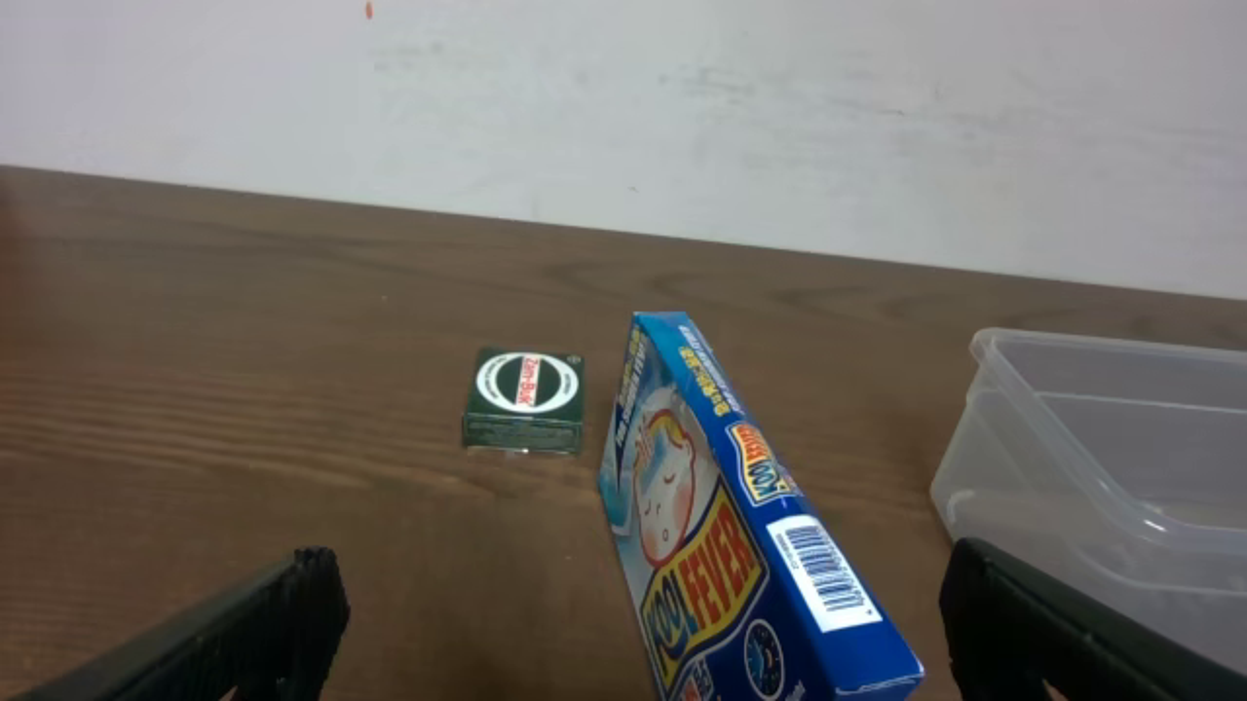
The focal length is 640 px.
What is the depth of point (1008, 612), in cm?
7.2
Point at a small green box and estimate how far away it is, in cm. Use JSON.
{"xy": [527, 402], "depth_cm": 33.7}
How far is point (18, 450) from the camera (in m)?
0.30
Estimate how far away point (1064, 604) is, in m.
0.07
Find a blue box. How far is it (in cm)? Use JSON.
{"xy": [768, 629], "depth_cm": 16.7}
